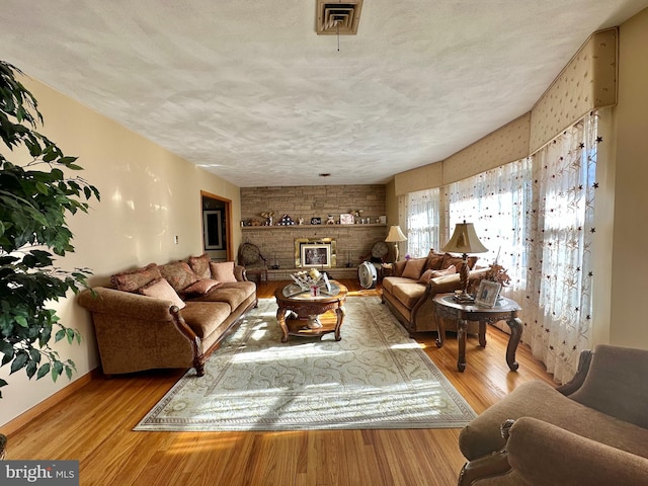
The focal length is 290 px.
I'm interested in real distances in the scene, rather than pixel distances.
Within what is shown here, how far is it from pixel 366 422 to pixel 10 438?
2328 millimetres

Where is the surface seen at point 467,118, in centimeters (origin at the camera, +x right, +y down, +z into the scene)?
(151, -131, 305)

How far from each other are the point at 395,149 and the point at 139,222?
344 cm

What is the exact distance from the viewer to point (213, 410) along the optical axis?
6.95ft

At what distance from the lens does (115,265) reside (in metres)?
2.92

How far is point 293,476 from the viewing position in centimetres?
156

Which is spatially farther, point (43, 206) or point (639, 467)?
point (43, 206)

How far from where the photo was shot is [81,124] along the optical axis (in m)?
2.52

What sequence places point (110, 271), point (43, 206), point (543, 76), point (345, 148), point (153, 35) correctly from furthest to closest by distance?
point (345, 148) > point (110, 271) > point (543, 76) > point (153, 35) > point (43, 206)

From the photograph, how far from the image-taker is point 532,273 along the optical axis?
118 inches

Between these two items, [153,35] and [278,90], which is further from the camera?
[278,90]

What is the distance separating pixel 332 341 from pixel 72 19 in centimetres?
328

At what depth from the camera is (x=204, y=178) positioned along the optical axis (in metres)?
5.23

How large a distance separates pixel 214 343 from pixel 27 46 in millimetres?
2632

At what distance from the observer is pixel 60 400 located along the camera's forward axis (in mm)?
2279

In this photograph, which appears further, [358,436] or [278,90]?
[278,90]

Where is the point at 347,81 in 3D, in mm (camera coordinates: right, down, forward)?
(184, -1250, 2230)

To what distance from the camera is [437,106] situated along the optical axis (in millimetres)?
2723

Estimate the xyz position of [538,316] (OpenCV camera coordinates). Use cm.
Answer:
(210, 72, 282)

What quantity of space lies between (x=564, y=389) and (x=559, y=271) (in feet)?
4.33

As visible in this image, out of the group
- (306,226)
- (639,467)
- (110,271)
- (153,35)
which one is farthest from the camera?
(306,226)

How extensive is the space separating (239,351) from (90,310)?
1.40 m

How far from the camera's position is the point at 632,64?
5.59 ft
